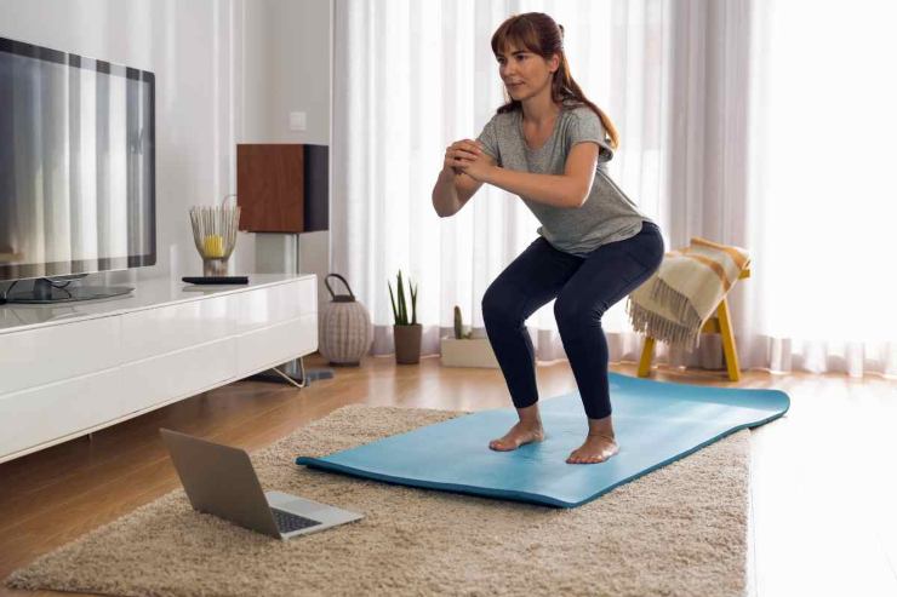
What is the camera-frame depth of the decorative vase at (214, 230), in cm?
431.6
